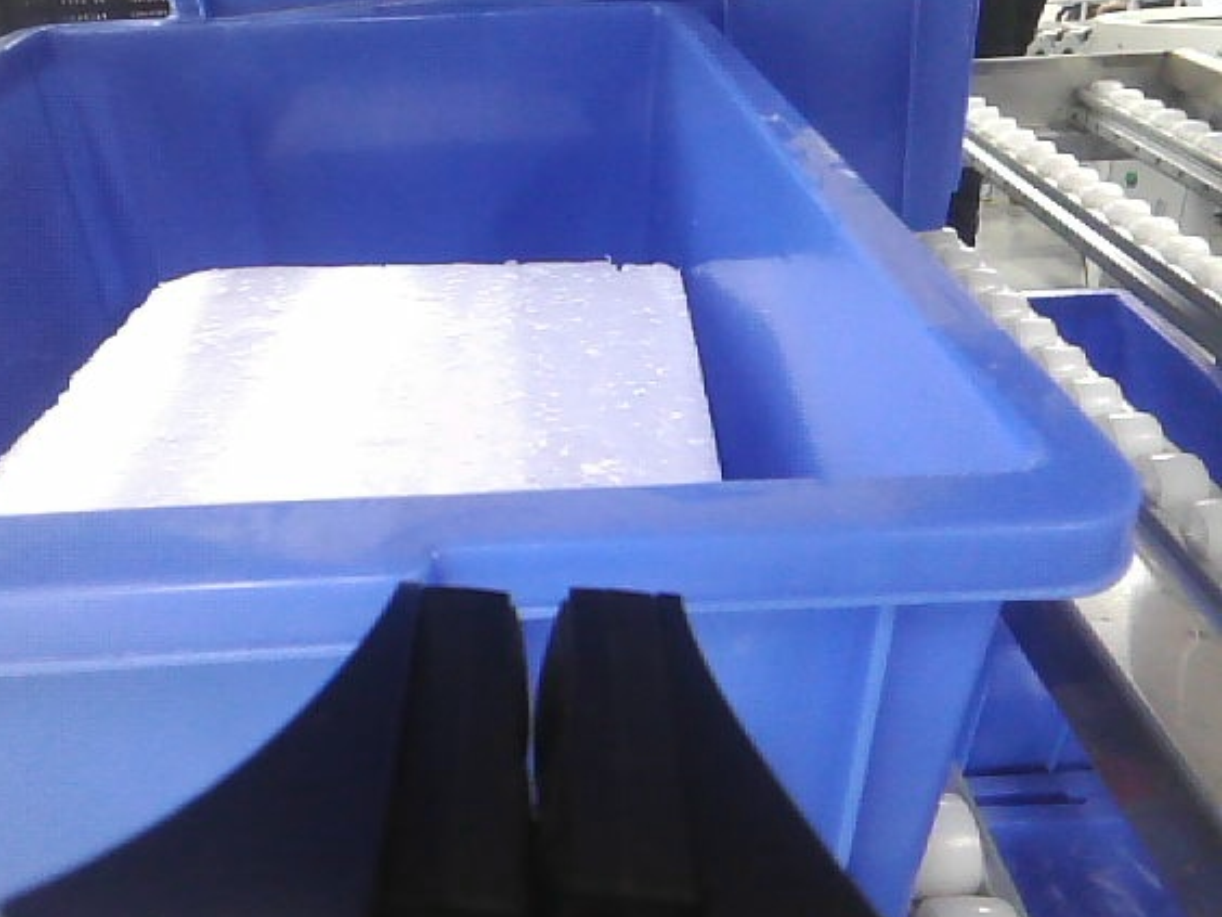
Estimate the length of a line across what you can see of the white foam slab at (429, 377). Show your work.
Actual size ≈ 23.9 cm
Edges: (65, 394), (699, 365)
Apparent size = sqrt((699 - 65)^2 + (394 - 365)^2) = 635 px
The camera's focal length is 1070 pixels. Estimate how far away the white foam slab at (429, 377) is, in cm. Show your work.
Depth = focal length * actual size / apparent size = 1070 * 23.9 / 635 = 40.3 cm
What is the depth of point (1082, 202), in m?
0.808
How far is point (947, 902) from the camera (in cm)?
29.0
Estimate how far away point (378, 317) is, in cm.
46.2
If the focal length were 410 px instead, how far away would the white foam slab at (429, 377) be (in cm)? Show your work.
Depth = focal length * actual size / apparent size = 410 * 23.9 / 635 = 15.4 cm
